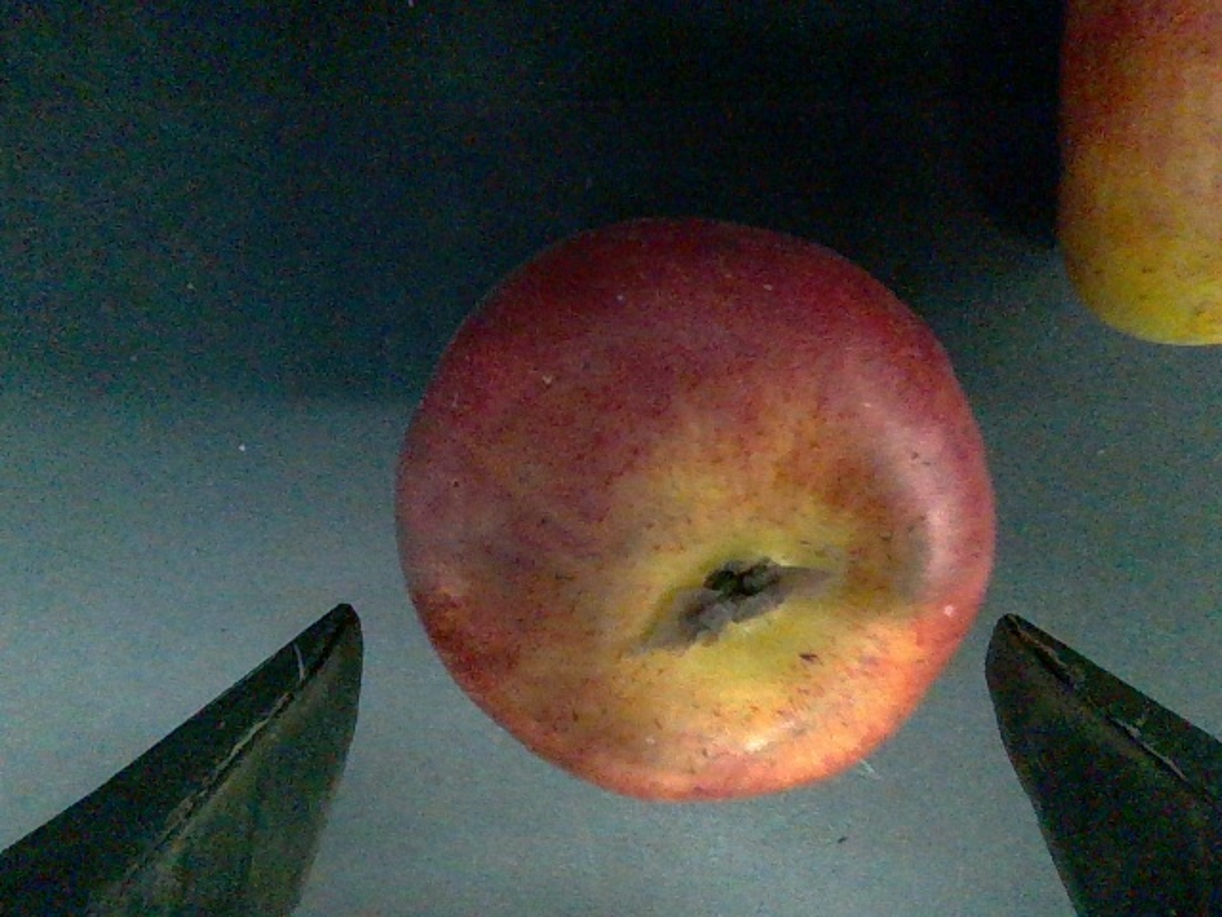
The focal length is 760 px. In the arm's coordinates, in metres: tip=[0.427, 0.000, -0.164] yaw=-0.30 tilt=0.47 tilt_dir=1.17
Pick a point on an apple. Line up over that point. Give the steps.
Apple: pixel (697, 509)
Spot straight below the gripper: (671, 638)
Offset right in the image ~ -0.001 m
Offset up in the image ~ 0.020 m
Image right, in the arm's axes = (cos(yaw), sin(yaw)) = (cos(-0.30), sin(-0.30)) = (0.955, -0.296)
Image up, in the arm's axes = (-sin(yaw), cos(yaw)) = (0.296, 0.955)
Move = offset right * image right + offset up * image up = -0.001 * (0.955, -0.296) + 0.020 * (0.296, 0.955) = (0.005, 0.019) m
New position = tip + move = (0.427, 0.000) + (0.005, 0.019) = (0.432, 0.019) m
Distance to move = sqrt(0.005**2 + 0.019**2) = 0.01965 m
Lined up to begin with (within 0.02 m)? 0.01965 < 0.02, so yes
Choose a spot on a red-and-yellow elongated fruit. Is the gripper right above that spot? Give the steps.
Red-and-yellow elongated fruit: pixel (1142, 172)
Spot straight below the gripper: (671, 638)
Offset right in the image ~ 0.062 m
Offset up in the image ~ 0.063 m
Image right, in the arm's axes = (cos(yaw), sin(yaw)) = (cos(-0.30), sin(-0.30)) = (0.955, -0.296)
Image up, in the arm's axes = (-sin(yaw), cos(yaw)) = (0.296, 0.955)
Move = offset right * image right + offset up * image up = 0.062 * (0.955, -0.296) + 0.063 * (0.296, 0.955) = (0.078, 0.042) m
New position = tip + move = (0.427, 0.000) + (0.078, 0.042) = (0.505, 0.042) m
Distance to move = sqrt(0.078**2 + 0.042**2) = 0.089 m
Lined up (within 0.02 m)? 0.089 >= 0.02, so no
